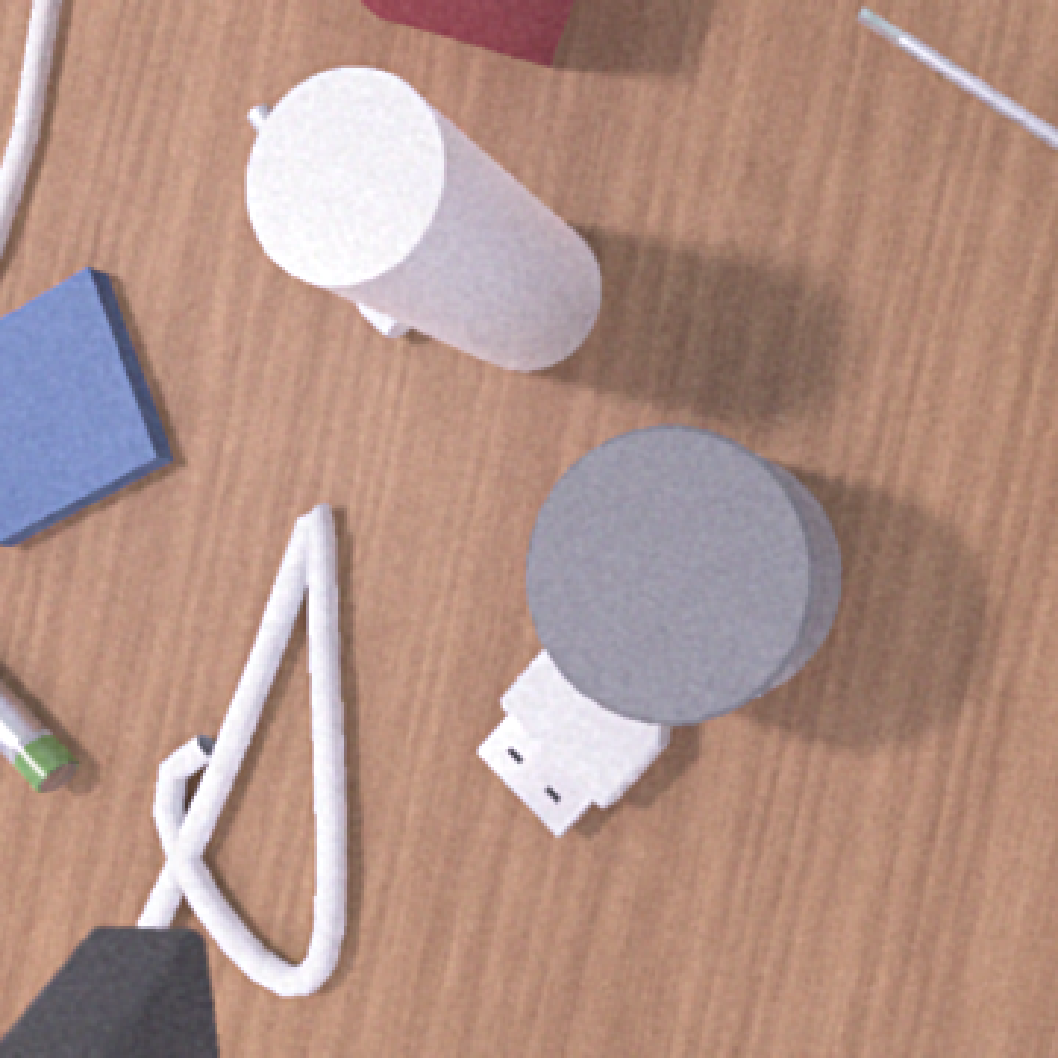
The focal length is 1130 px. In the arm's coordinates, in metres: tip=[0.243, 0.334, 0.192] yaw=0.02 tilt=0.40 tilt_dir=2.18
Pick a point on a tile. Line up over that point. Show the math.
Tile: pixel (51, 409)
Where the gripper would land: (842, 770)
Error right in the picture ≈ -0.189 m
Error up in the picture ≈ 0.075 m
Picture right, in the arm's axes = (cos(yaw), sin(yaw)) = (cos(0.02), sin(0.02)) = (1.000, 0.020)
Picture up, in the arm's axes = (-sin(yaw), cos(yaw)) = (-0.020, 1.000)
Move = error right · picture right + error up · picture up = -0.189 · (1.000, 0.020) + 0.075 · (-0.020, 1.000) = (-0.191, 0.071) m
New position = tip + move = (0.243, 0.334) + (-0.191, 0.071) = (0.052, 0.405) m
Distance to move = √((-0.191)² + 0.071²) = 0.204 m
Already lined up (within 0.02 m)? 0.204 ≥ 0.02, so no
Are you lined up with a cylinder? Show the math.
Cylinder: pixel (680, 574)
Where the gripper would land: (842, 770)
Error right in the picture ≈ -0.024 m
Error up in the picture ≈ 0.038 m
Picture right, in the arm's axes = (cos(yaw), sin(yaw)) = (cos(0.02), sin(0.02)) = (1.000, 0.020)
Picture up, in the arm's axes = (-sin(yaw), cos(yaw)) = (-0.020, 1.000)
Move = error right · picture right + error up · picture up = -0.024 · (1.000, 0.020) + 0.038 · (-0.020, 1.000) = (-0.025, 0.038) m
New position = tip + move = (0.243, 0.334) + (-0.025, 0.038) = (0.218, 0.372) m
Distance to move = √((-0.025)² + 0.038²) = 0.045 m
Lined up (within 0.02 m)? 0.045 ≥ 0.02, so no
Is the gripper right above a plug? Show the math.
Plug: pixel (565, 747)
Where the gripper would land: (842, 770)
Error right in the picture ≈ -0.055 m
Error up in the picture ≈ 0.002 m
Picture right, in the arm's axes = (cos(yaw), sin(yaw)) = (cos(0.02), sin(0.02)) = (1.000, 0.020)
Picture up, in the arm's axes = (-sin(yaw), cos(yaw)) = (-0.020, 1.000)
Move = error right · picture right + error up · picture up = -0.055 · (1.000, 0.020) + 0.002 · (-0.020, 1.000) = (-0.055, 0.001) m
New position = tip + move = (0.243, 0.334) + (-0.055, 0.001) = (0.188, 0.335) m
Distance to move = √((-0.055)² + 0.001²) = 0.055 m
Lined up (within 0.02 m)? 0.055 ≥ 0.02, so no
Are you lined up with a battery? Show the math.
Battery: pixel (1, 715)
Where the gripper would land: (842, 770)
Error right in the picture ≈ -0.196 m
Error up in the picture ≈ 0.002 m
Picture right, in the arm's axes = (cos(yaw), sin(yaw)) = (cos(0.02), sin(0.02)) = (1.000, 0.020)
Picture up, in the arm's axes = (-sin(yaw), cos(yaw)) = (-0.020, 1.000)
Move = error right · picture right + error up · picture up = -0.196 · (1.000, 0.020) + 0.002 · (-0.020, 1.000) = (-0.196, -0.002) m
New position = tip + move = (0.243, 0.334) + (-0.196, -0.002) = (0.047, 0.332) m
Distance to move = √((-0.196)² + (-0.002)²) = 0.196 m
Lined up (within 0.02 m)? 0.196 ≥ 0.02, so no
